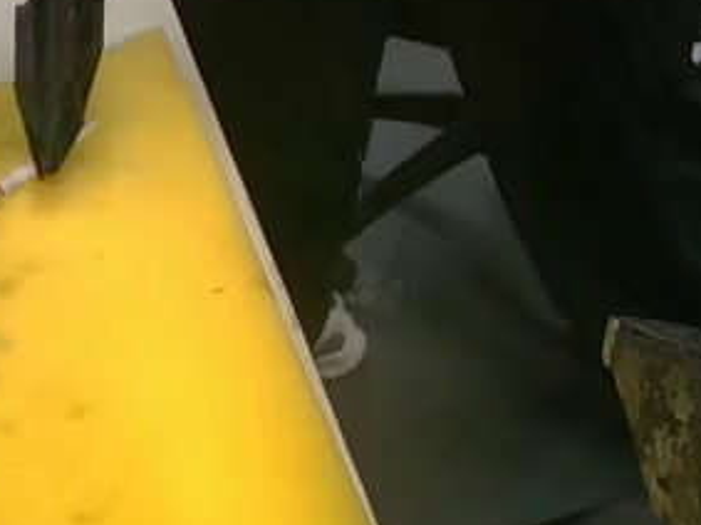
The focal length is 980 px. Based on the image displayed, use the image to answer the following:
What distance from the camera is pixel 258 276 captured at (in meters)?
0.260

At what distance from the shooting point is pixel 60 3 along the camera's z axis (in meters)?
0.257

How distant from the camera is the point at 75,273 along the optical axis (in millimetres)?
262

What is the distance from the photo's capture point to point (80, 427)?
8.76 inches

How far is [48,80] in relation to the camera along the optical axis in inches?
10.43

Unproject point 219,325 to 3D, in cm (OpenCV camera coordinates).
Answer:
(-3.3, 1.6, 24.6)

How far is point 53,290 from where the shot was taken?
25.7 cm

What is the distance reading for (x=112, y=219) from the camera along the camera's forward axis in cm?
27.8

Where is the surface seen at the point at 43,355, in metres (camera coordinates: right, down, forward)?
(-0.078, 0.024, 0.240)

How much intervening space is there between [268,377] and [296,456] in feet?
0.079

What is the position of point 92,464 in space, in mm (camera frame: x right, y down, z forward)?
(-58, 46, 214)

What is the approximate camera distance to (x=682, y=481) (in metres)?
0.092

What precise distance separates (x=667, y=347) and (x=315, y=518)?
4.86 inches

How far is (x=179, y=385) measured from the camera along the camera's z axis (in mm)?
232
